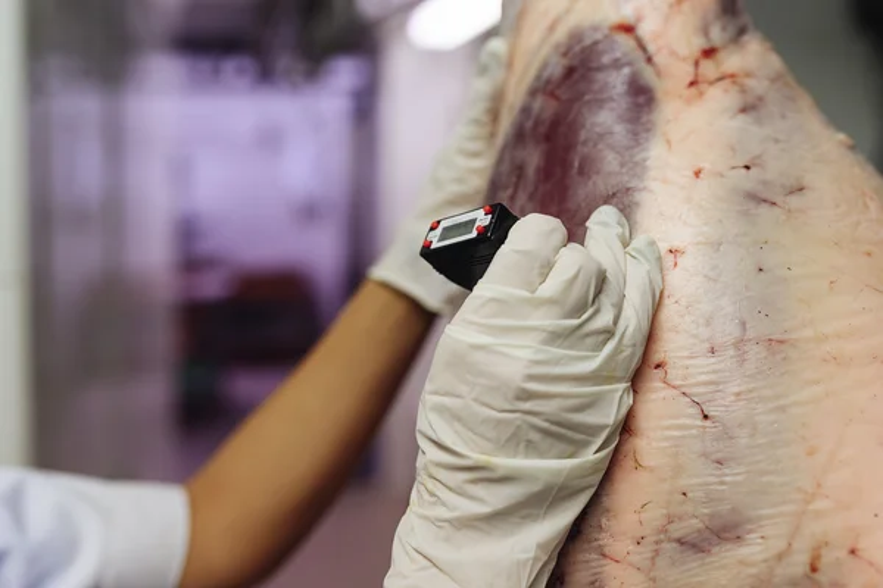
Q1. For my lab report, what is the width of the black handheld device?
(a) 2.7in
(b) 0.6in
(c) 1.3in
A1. c

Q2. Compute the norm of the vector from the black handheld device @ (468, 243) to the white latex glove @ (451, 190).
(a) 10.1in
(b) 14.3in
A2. a

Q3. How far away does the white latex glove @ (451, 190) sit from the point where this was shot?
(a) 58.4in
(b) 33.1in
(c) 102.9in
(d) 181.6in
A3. b

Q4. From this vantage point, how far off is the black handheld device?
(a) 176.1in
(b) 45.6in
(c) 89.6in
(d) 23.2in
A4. d

